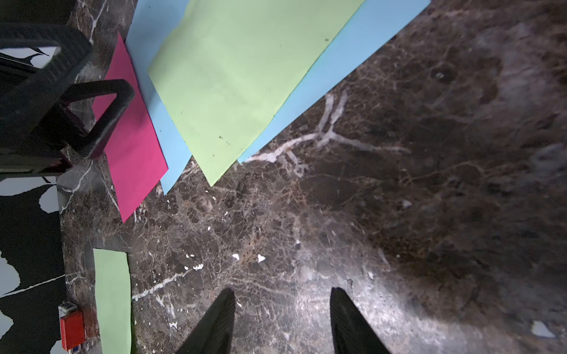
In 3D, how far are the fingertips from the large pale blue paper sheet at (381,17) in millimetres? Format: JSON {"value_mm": 148}
